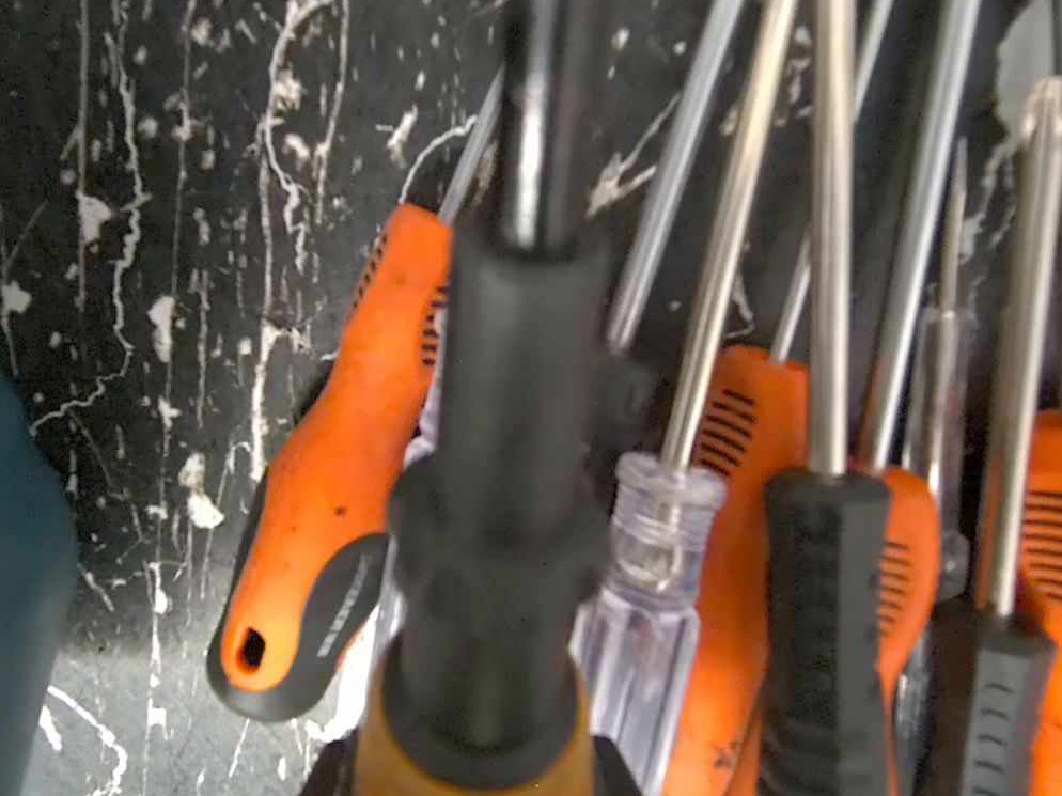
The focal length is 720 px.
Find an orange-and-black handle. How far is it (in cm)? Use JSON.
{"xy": [308, 572], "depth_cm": 11.0}
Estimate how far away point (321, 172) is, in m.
0.12
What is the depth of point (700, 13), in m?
0.11
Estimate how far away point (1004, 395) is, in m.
0.10
